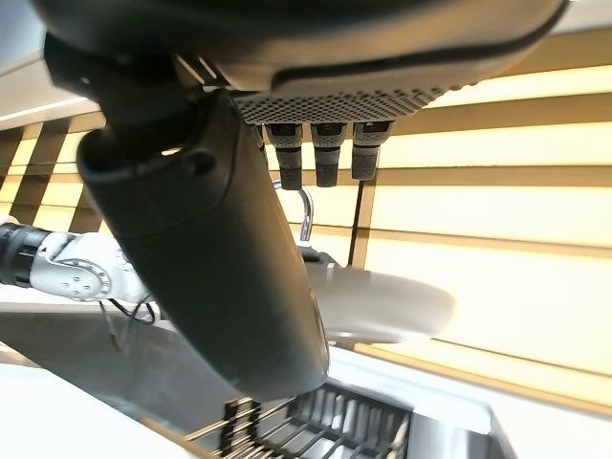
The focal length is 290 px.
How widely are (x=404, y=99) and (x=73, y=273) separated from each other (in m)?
0.342

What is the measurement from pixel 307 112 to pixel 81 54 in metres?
0.052

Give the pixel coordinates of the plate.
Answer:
[382,305]

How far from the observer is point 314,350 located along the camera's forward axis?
9.6cm

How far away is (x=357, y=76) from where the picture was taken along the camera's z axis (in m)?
0.062

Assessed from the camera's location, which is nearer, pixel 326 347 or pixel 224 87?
pixel 224 87

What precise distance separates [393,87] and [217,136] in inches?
1.67

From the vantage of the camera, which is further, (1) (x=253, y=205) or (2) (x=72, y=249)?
(2) (x=72, y=249)

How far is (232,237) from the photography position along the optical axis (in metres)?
0.064

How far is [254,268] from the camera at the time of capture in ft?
0.228

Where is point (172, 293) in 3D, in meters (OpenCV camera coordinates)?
(-0.032, 0.013, 0.069)

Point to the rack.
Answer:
(325, 426)

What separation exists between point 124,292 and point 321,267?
0.214 metres

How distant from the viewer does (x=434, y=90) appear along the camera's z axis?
7.0 cm

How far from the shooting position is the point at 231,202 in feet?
0.199

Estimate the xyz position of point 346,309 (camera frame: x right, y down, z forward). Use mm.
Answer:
(36, 61, 249)

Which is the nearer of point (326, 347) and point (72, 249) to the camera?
point (326, 347)

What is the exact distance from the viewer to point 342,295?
9.97 inches

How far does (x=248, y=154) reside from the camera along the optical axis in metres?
0.064
